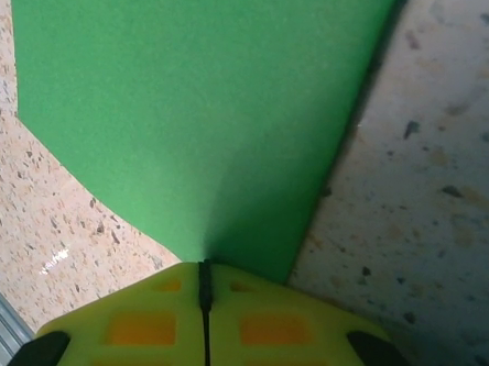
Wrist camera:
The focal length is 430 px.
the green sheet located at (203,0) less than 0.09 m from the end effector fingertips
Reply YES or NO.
YES

